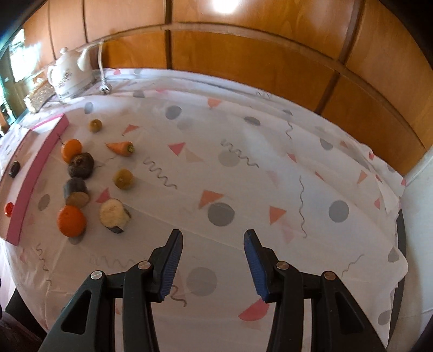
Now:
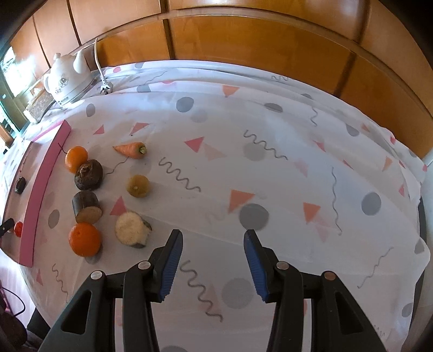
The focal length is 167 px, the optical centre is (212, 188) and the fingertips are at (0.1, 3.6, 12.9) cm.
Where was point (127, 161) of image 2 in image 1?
[116, 157]
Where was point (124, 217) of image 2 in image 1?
[108, 203]
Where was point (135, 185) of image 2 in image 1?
[121, 178]
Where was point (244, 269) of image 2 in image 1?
[210, 259]
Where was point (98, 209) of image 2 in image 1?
[86, 196]
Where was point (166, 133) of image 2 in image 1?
[153, 137]
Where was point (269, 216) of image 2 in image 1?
[234, 215]
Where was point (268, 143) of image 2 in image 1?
[242, 152]
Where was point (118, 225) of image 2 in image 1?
[102, 209]
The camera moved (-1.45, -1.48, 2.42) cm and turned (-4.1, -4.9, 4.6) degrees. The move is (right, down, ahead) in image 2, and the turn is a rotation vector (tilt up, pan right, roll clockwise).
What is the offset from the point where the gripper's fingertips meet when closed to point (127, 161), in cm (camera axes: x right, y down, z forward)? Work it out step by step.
Same point in image 1: (116, 157)
Lens distortion: too large to triangulate
Estimated depth ≈ 20.5 cm
Right of the camera ≈ -11.7 cm
Down from the camera ≈ -3.7 cm
Offset = (right, down, depth) − fingertips = (-11.7, -3.7, 20.5) − (0.1, 3.6, 12.9) = (-11.8, -7.3, 7.6) cm
If I closed now, would that point be between the fingertips? no
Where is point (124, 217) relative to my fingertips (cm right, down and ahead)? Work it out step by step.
Same point in image 1: (108, 203)
Lens distortion: large, but it mostly cancels out here
With the camera's turn undone = (108, 203) rotated by (4.1, 4.9, -4.6) degrees = (128, 198)
Disparity in y = 198 − 217 = -19 px
Pixels from centre = 198 − 188 = 10 px
Depth = (focal length × move down − pixels from centre × move ahead) / disparity = (167 × (-1.48) − 10 × 2.42) / (-19) = (-247.16 − 24.2) / (-19) = -271.36 / (-19) = 14.3 cm
Right of the camera ≈ -8.5 cm
Down from the camera ≈ 2.8 cm
Offset = (right, down, depth) − fingertips = (-8.5, 2.8, 14.3) − (0.1, 3.6, 12.9) = (-8.6, -0.8, 1.4) cm
If I closed now, would that point be between the fingertips? no
